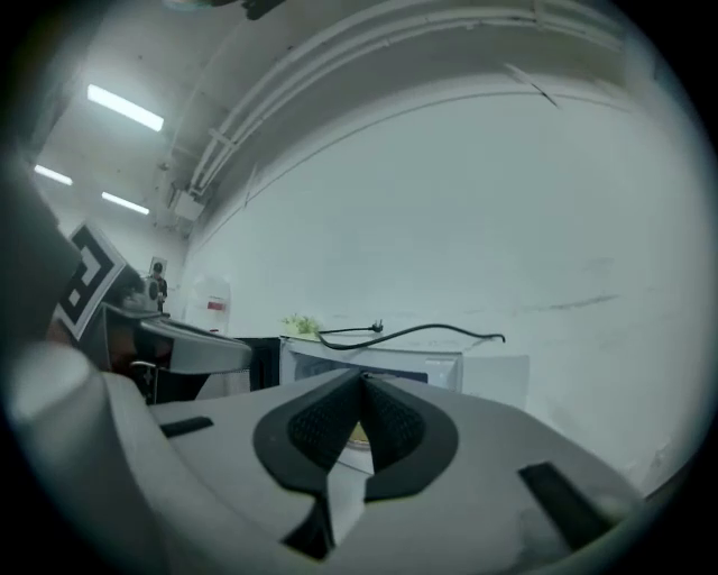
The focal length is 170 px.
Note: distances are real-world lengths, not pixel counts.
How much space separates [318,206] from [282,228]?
1.069 ft

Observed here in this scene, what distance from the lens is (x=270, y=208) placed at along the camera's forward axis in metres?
1.225

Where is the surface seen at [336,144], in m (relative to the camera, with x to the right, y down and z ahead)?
(-0.176, -1.020, 1.009)

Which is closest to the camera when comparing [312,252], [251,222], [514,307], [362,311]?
[514,307]

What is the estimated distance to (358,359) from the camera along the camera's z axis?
26.7cm

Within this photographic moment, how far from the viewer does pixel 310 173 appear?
106.2cm

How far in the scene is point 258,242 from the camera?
3.937ft

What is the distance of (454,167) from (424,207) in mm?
235

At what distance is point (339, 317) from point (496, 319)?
56.0 cm

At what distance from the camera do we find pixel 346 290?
701mm

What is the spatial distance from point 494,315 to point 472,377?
1.231ft

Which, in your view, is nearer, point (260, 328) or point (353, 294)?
point (353, 294)

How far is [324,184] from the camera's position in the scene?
3.086ft

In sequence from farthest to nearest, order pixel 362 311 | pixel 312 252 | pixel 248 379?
pixel 312 252
pixel 362 311
pixel 248 379

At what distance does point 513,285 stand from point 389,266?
419mm

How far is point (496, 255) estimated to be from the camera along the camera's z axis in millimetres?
451

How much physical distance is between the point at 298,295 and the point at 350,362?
647 mm

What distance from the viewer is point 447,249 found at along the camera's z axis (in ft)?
1.754

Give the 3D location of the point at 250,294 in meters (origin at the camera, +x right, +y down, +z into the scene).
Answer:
(-0.794, 0.066, 1.102)

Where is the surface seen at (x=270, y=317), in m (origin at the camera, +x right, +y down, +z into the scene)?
(-0.531, 0.188, 0.929)

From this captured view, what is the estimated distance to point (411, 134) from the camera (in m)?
0.709

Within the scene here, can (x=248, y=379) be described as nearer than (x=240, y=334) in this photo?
Yes
